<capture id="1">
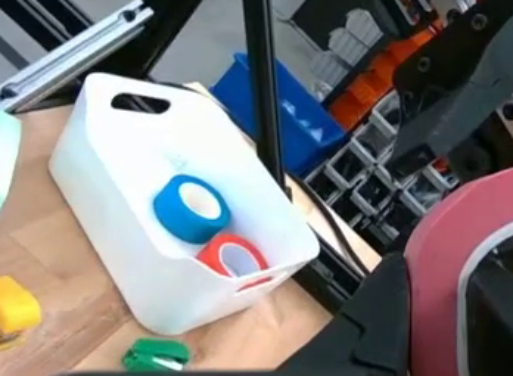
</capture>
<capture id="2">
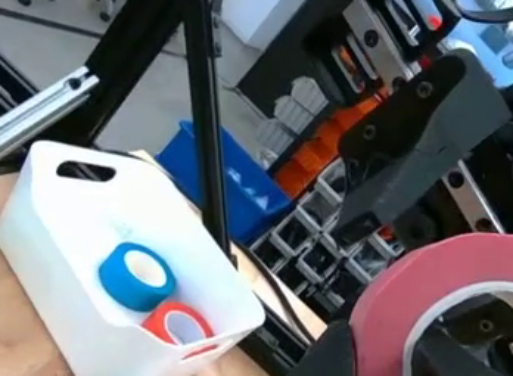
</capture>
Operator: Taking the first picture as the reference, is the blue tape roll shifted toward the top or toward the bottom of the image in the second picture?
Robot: toward the bottom
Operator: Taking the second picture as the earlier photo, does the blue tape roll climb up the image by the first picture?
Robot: yes
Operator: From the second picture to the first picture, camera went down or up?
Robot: down
